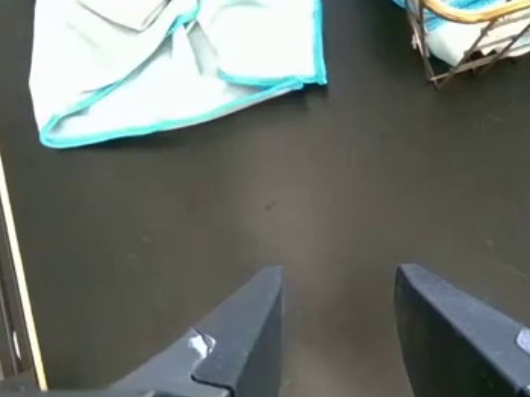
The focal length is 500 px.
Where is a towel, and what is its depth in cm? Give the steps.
Pixel: (177, 21)
Opposite edges: (34, 43), (321, 43)
Apparent size = 321 - 34 = 287 px
Actual size ≈ 19.2 cm
Distance = focal length × actual size / apparent size = 500 × 19.2 / 287 = 33.4 cm
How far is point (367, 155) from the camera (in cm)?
30.6
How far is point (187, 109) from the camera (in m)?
0.308
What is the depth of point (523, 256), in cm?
28.8
